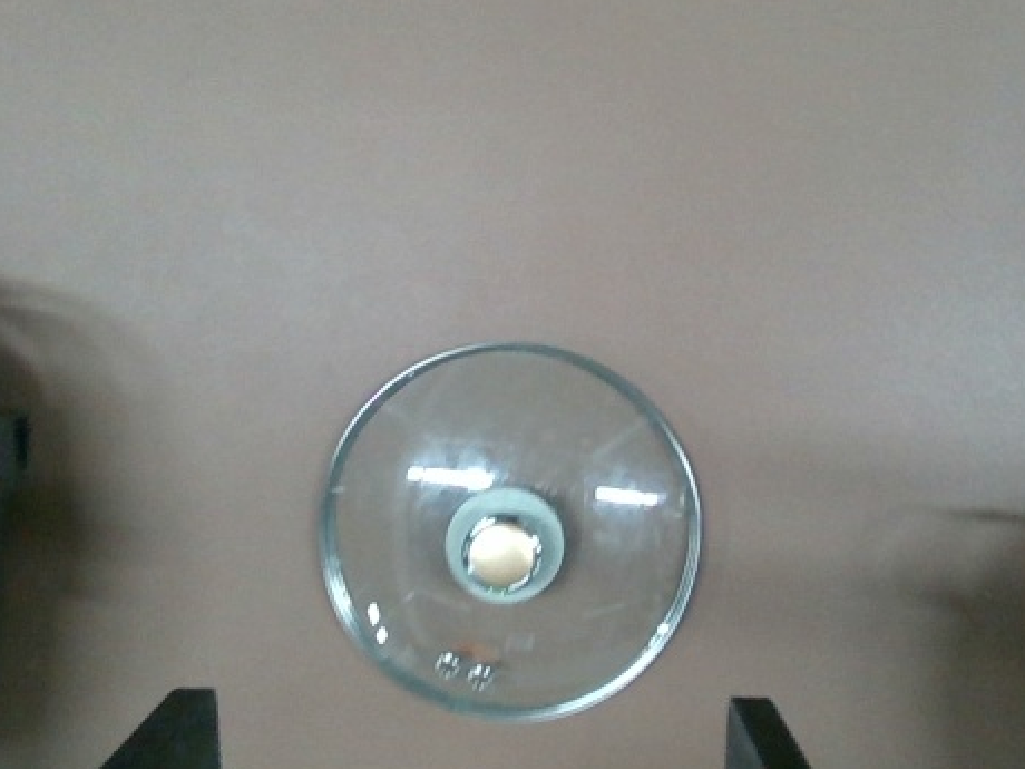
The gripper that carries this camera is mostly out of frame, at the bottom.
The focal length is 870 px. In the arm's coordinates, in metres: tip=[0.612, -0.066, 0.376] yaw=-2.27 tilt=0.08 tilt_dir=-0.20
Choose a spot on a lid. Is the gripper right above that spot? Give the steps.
Lid: pixel (513, 498)
Where the gripper would land: (535, 512)
Error right in the image ≈ -0.012 m
Error up in the image ≈ 0.008 m
Image right, in the arm's axes = (cos(yaw), sin(yaw)) = (cos(-2.27), sin(-2.27)) = (-0.644, -0.765)
Image up, in the arm's axes = (-sin(yaw), cos(yaw)) = (0.765, -0.644)
Move = error right × image right + error up × image up = -0.012 × (-0.644, -0.765) + 0.008 × (0.765, -0.644) = (0.014, 0.004) m
New position = tip + move = (0.612, -0.066) + (0.014, 0.004) = (0.626, -0.062) m
Length of the move = √(0.014² + 0.004²) = 0.015 m
Lined up (within 0.02 m)? 0.015 < 0.02, so yes
